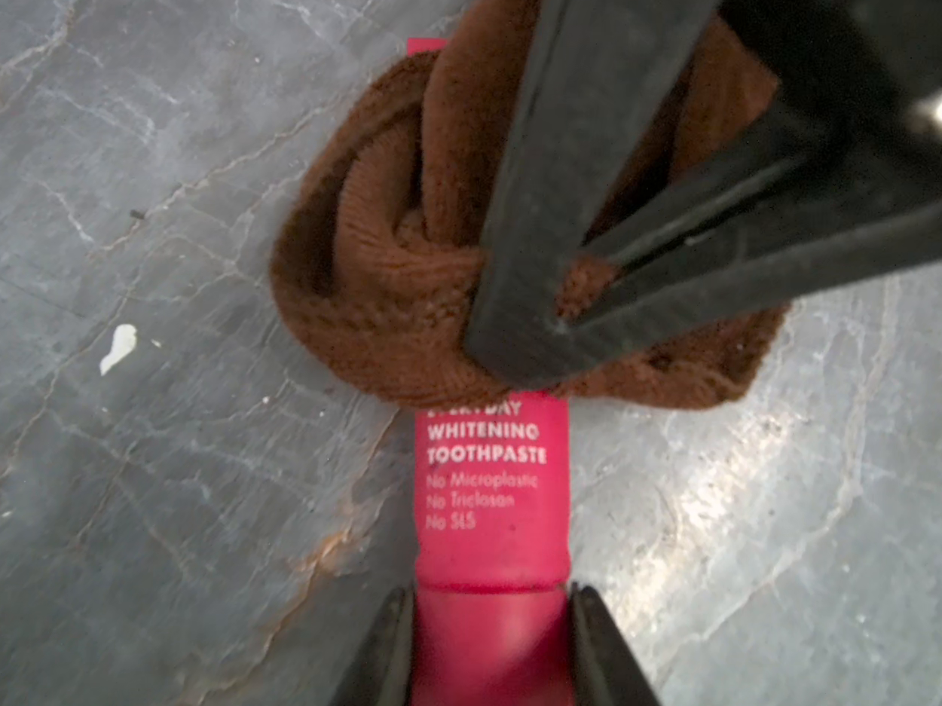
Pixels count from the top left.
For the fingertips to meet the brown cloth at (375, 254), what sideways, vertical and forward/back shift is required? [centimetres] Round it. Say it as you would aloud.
left by two centimetres, up by six centimetres, forward by two centimetres

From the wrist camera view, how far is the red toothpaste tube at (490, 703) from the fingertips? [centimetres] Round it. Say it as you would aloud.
two centimetres

